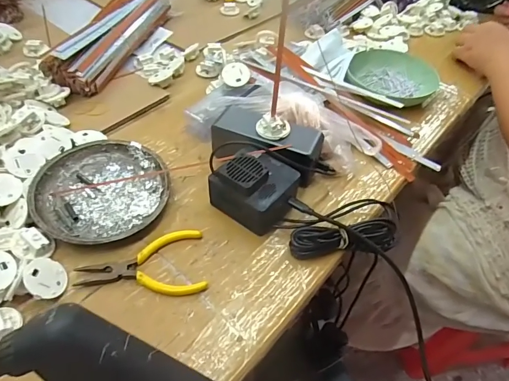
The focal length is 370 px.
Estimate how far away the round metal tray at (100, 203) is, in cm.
41.8
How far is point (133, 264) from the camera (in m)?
0.36
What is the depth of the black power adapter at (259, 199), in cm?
40.9
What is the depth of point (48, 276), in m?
0.34
